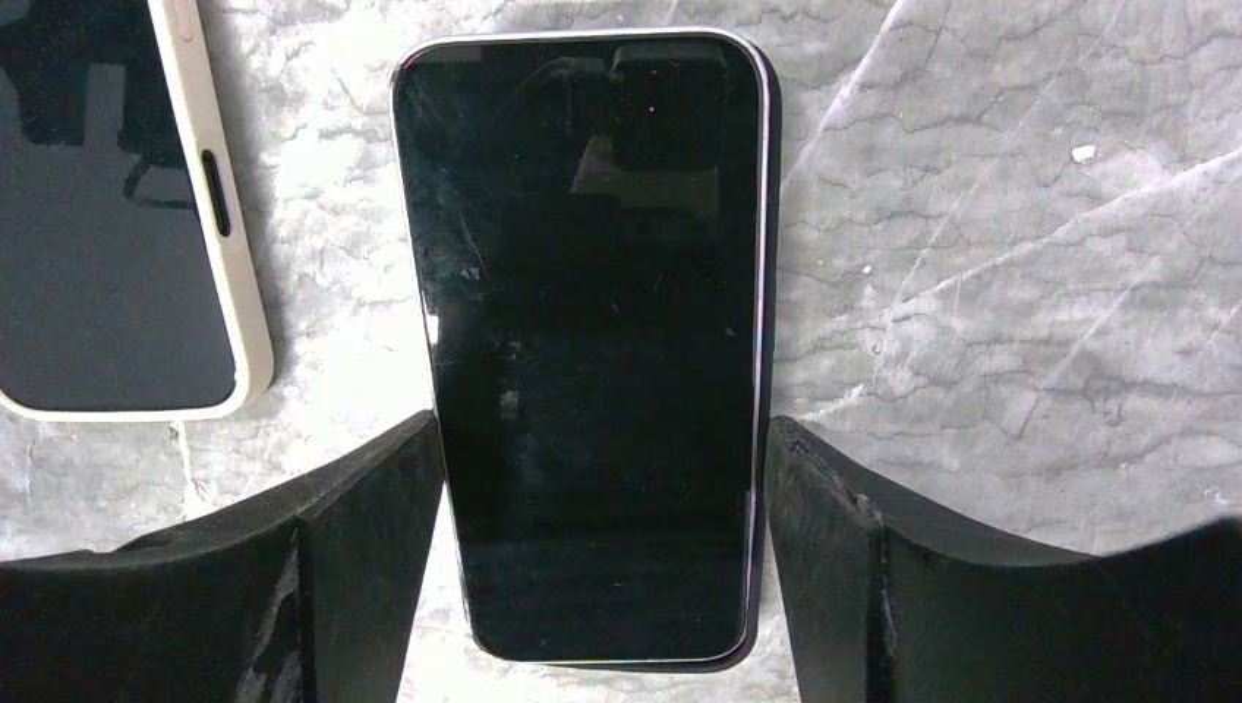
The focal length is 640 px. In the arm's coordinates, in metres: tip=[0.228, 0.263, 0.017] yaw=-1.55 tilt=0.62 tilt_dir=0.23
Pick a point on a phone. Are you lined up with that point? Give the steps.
Phone: pixel (586, 264)
Going straight down, the gripper lands at: (608, 428)
Gap right in the picture ≈ -0.002 m
Gap up in the picture ≈ 0.040 m
Picture right, in the arm's axes = (cos(yaw), sin(yaw)) = (cos(-1.55), sin(-1.55)) = (0.021, -1.000)
Picture up, in the arm's axes = (-sin(yaw), cos(yaw)) = (1.000, 0.021)
Move = gap right * picture right + gap up * picture up = -0.002 * (0.021, -1.000) + 0.040 * (1.000, 0.021) = (0.040, 0.003) m
New position = tip + move = (0.228, 0.263) + (0.040, 0.003) = (0.268, 0.266) m
Distance to move = sqrt(0.040^2 + 0.003^2) = 0.040 m
Lined up (within 0.02 m)? 0.040 >= 0.02, so no
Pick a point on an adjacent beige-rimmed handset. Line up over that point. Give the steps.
Adjacent beige-rimmed handset: pixel (117, 220)
Going straight down, the gripper lands at: (608, 428)
Gap right in the picture ≈ -0.113 m
Gap up in the picture ≈ 0.049 m
Picture right, in the arm's axes = (cos(yaw), sin(yaw)) = (cos(-1.55), sin(-1.55)) = (0.021, -1.000)
Picture up, in the arm's axes = (-sin(yaw), cos(yaw)) = (1.000, 0.021)
Move = gap right * picture right + gap up * picture up = -0.113 * (0.021, -1.000) + 0.049 * (1.000, 0.021) = (0.047, 0.114) m
New position = tip + move = (0.228, 0.263) + (0.047, 0.114) = (0.275, 0.377) m
Distance to move = sqrt(0.047^2 + 0.114^2) = 0.123 m
Already lined up (within 0.02 m)? 0.123 >= 0.02, so no
